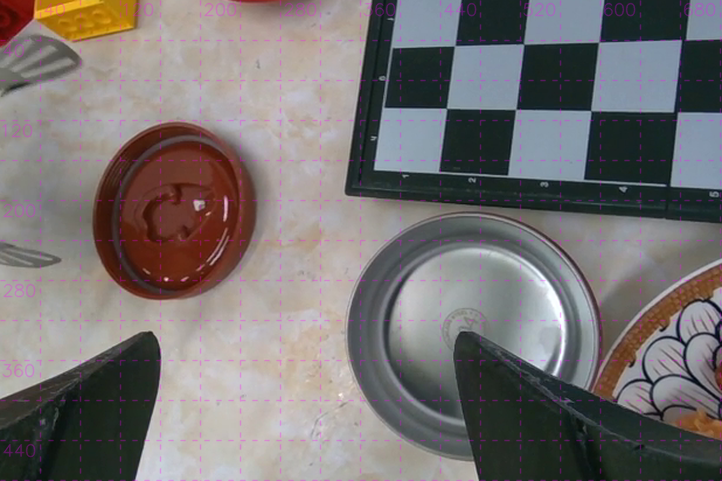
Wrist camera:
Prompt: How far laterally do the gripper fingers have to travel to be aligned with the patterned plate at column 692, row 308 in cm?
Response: right 17.1 cm

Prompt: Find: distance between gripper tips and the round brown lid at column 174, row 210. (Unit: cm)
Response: about 22.3 cm

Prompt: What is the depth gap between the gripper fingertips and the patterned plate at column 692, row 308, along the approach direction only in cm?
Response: about 5.2 cm

